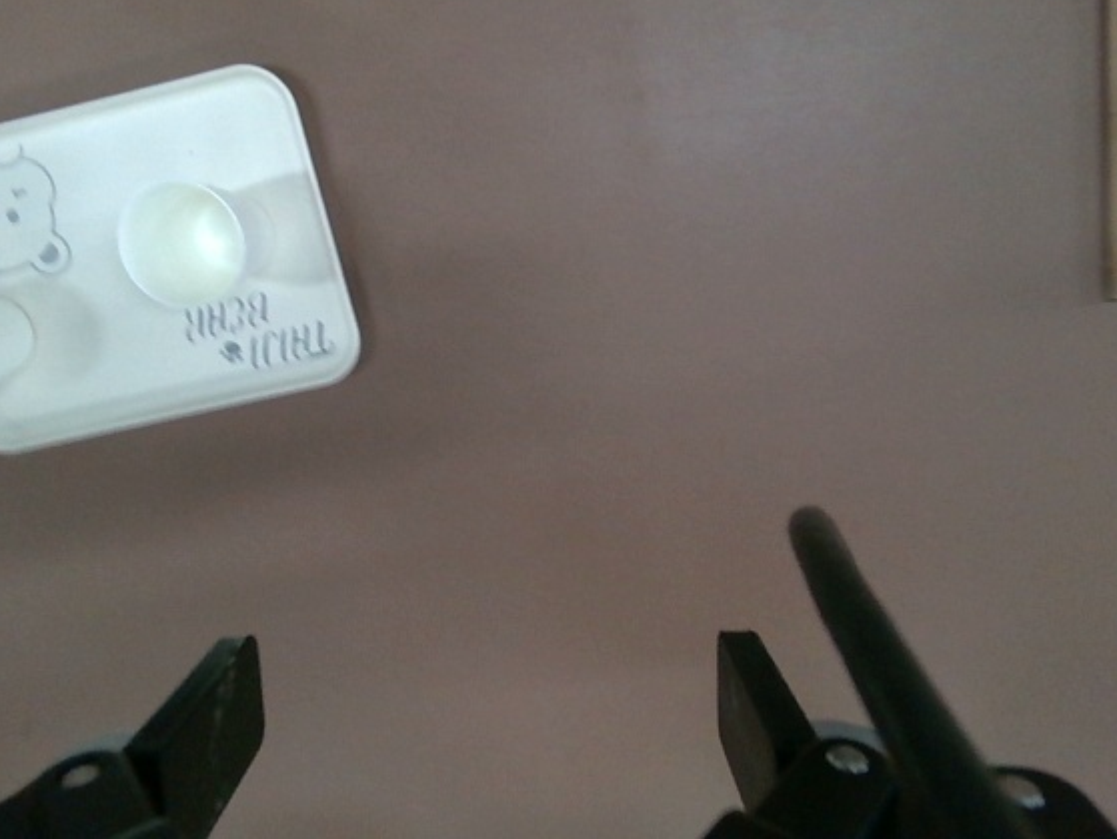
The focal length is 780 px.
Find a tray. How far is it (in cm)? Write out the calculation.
Position in the image: (137, 141)
Opposite edges: (63, 109), (139, 424)
Size in pixels = √((139 - 63)² + (424 - 109)²) = 324 px
Physical size ≈ 22.7 cm
Depth = focal length · physical size / size in pixels = 780 · 22.7 / 324 = 54.6 cm
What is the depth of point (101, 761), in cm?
10.7
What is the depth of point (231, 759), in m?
0.134
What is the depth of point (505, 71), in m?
0.513
